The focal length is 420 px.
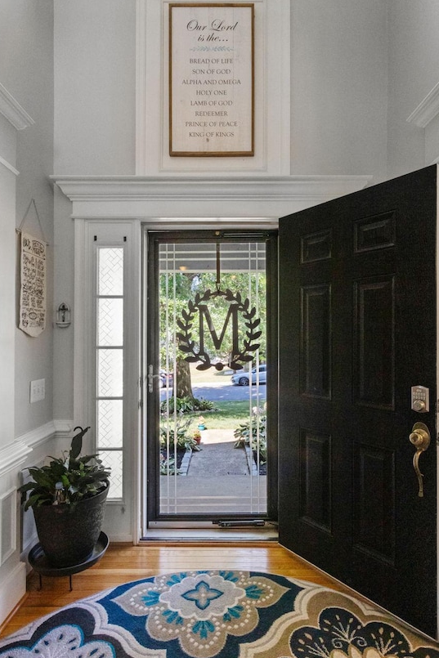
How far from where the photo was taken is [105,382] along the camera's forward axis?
2.73m

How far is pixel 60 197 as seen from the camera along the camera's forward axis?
8.85 ft

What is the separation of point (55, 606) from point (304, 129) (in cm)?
302

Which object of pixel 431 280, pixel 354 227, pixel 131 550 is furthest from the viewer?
pixel 131 550

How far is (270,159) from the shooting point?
2.69 meters

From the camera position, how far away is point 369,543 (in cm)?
212

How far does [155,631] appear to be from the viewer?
1.92 m

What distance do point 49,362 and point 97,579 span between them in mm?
1263

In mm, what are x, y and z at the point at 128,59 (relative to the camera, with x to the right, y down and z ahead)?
(-577, -1716, 2680)

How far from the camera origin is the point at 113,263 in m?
2.74

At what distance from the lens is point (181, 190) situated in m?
2.63

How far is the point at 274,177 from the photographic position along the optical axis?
2589mm

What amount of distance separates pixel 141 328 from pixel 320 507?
4.96 ft

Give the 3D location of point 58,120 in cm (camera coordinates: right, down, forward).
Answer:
(-102, -133, 269)

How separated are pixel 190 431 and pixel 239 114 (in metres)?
2.13

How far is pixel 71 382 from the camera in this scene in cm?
272

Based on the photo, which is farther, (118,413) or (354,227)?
(118,413)

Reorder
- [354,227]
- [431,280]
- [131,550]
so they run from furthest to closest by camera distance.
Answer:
[131,550], [354,227], [431,280]

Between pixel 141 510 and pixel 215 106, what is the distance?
2651 millimetres

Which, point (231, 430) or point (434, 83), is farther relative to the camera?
point (231, 430)

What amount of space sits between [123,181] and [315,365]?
5.30 feet

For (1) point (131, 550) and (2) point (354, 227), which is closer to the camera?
(2) point (354, 227)

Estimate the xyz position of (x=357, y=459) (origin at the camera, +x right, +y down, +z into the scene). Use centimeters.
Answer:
(71, 67, 219)
